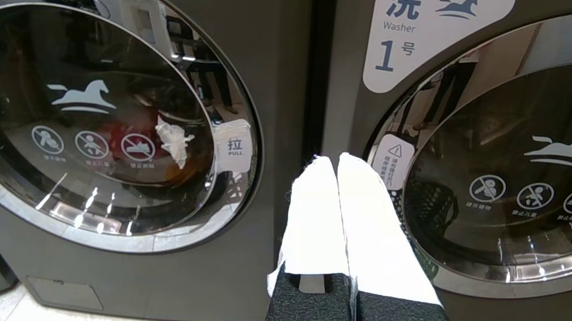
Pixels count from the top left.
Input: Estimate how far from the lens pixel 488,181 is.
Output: Approximately 602 millimetres
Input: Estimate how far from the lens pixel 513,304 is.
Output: Approximately 764 millimetres
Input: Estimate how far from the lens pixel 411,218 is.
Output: Approximately 668 millimetres
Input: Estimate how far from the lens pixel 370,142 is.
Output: Approximately 586 millimetres
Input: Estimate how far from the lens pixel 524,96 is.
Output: Approximately 509 millimetres
